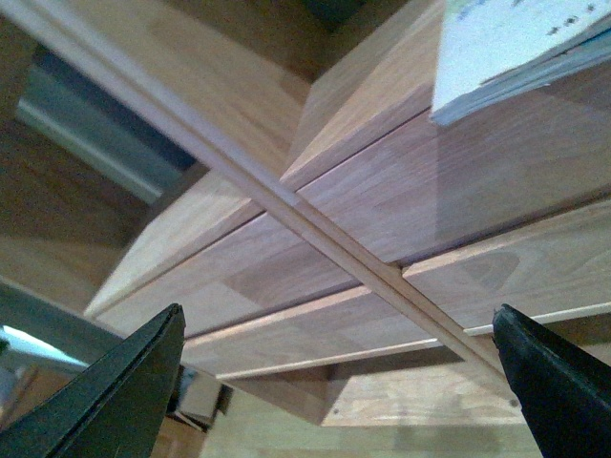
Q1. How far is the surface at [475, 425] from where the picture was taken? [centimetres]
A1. The surface at [475, 425] sits about 72.4cm away.

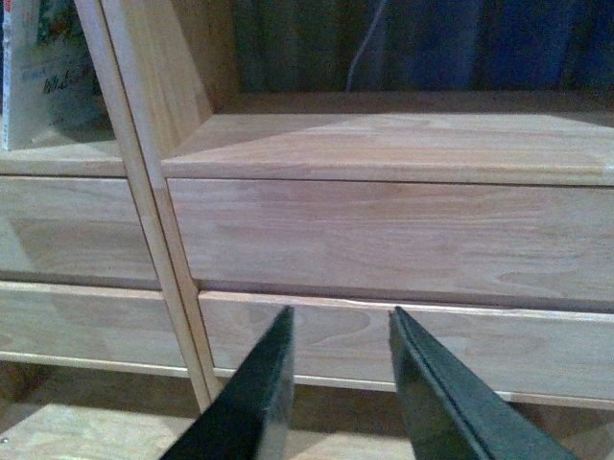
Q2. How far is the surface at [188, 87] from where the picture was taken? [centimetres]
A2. The surface at [188, 87] sits about 42.2cm away.

